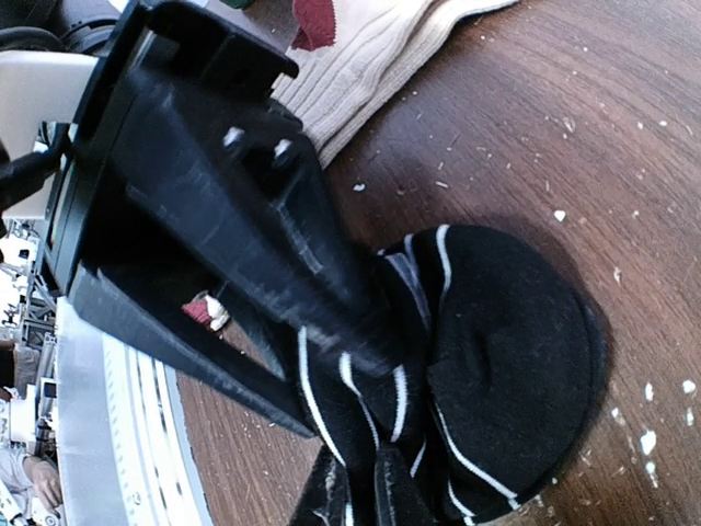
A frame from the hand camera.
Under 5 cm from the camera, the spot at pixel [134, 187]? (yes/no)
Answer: No
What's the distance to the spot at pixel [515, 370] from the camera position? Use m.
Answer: Approximately 0.079 m
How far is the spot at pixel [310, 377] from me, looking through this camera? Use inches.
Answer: Approximately 3.3 in
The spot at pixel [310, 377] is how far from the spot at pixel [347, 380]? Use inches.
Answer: Approximately 0.3 in
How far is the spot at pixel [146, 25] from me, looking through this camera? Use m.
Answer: Approximately 0.066 m
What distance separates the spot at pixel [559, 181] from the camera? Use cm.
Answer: Approximately 8.9 cm
